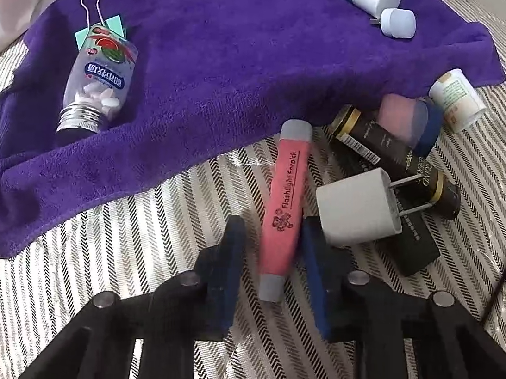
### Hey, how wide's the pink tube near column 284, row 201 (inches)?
0.6 in

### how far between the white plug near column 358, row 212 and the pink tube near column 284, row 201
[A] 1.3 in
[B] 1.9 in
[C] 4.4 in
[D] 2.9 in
A

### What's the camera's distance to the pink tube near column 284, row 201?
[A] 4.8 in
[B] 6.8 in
A

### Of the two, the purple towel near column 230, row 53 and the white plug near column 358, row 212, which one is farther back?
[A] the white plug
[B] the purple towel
B

